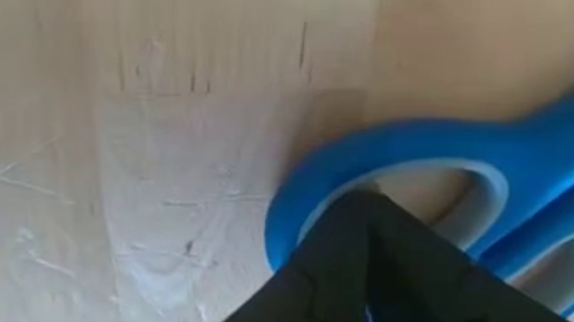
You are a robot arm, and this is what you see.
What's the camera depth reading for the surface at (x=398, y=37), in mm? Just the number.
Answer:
89
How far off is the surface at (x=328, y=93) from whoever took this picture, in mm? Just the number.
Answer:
92
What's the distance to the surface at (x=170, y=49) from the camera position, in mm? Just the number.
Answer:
86
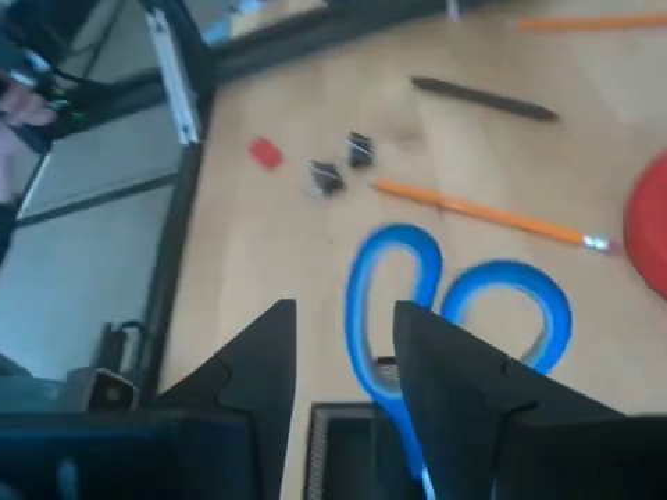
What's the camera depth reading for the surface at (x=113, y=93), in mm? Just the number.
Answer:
614
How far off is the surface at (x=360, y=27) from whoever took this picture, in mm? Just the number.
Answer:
536
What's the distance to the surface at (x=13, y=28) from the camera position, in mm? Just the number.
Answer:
428
